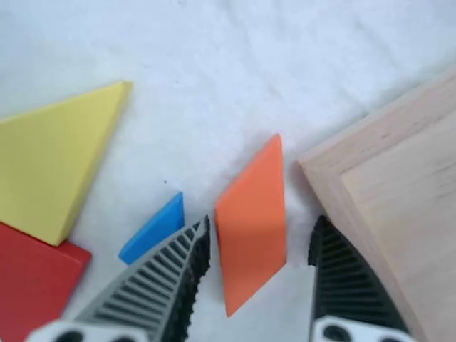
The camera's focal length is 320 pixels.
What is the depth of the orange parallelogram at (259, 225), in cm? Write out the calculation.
Real span ≈ 2.6 cm
Opposite edges: (217, 227), (286, 224)
Apparent span = √((286 − 217)² + (227 − 224)²) = 69 px
Depth = focal length × real span ÷ apparent span = 320 × 2.6 ÷ 69 = 12.1 cm
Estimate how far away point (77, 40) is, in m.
0.107
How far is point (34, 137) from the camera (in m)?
0.108
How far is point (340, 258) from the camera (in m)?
0.101
